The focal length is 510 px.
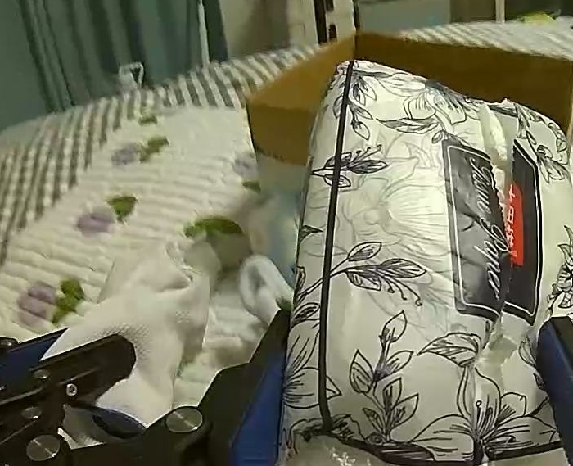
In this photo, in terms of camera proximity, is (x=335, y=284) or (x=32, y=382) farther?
(x=32, y=382)

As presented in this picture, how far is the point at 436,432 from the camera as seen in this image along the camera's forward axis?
0.296 feet

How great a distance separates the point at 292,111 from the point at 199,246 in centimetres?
14.7

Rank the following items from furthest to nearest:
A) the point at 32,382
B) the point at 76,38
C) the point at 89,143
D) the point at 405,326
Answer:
the point at 76,38 → the point at 89,143 → the point at 32,382 → the point at 405,326

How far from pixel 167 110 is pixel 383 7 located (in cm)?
149.4

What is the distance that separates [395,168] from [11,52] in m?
2.315

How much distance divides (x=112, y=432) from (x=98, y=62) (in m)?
2.293

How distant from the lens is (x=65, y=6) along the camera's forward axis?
6.516 ft

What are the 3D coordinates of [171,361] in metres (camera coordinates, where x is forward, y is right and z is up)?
(0.217, -0.053, -0.056)

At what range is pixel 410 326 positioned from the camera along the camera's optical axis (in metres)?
0.099

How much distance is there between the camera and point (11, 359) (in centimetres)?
17.7

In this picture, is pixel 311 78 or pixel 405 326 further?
pixel 311 78

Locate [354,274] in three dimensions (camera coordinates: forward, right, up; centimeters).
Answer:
(10.4, 1.4, -0.9)

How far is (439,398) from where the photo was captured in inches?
3.62

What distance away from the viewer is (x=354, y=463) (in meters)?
0.100

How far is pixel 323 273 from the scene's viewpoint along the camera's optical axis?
0.107 metres

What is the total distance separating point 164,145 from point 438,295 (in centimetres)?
47.8

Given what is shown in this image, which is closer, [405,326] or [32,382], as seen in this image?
[405,326]

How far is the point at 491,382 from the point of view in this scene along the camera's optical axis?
94 mm

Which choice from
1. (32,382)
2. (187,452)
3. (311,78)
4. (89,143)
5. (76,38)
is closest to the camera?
(187,452)

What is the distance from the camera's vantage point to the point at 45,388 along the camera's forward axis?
0.159 metres

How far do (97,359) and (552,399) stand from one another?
0.162 m

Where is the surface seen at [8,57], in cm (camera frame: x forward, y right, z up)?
(187.1, -126.4, 69.6)
